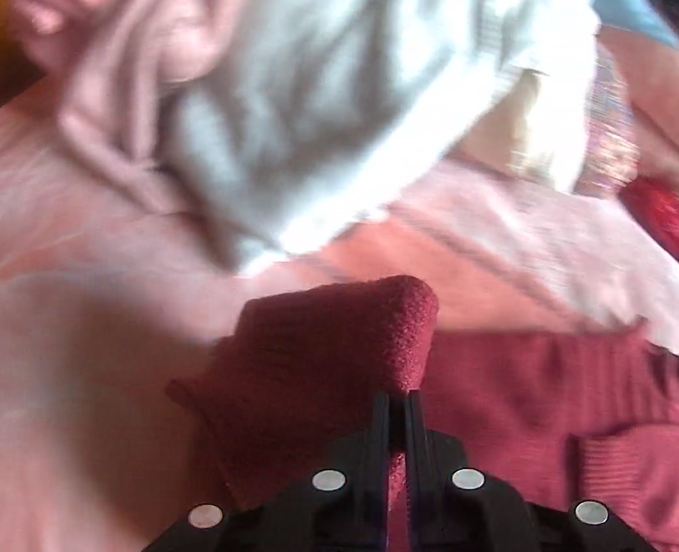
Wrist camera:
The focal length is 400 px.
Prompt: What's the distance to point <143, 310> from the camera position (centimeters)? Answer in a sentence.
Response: Point <143, 310> sits 25.7 cm from the camera.

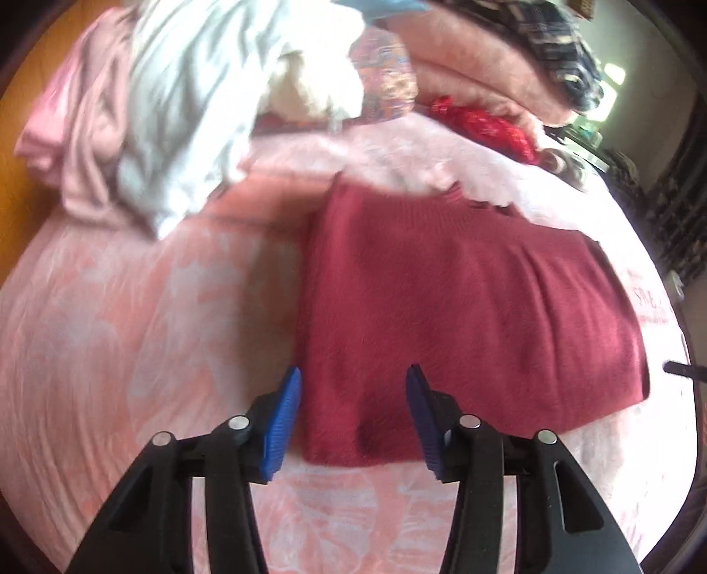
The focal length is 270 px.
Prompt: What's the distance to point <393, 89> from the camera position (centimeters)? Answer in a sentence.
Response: Point <393, 89> sits 32.3 cm from the camera.

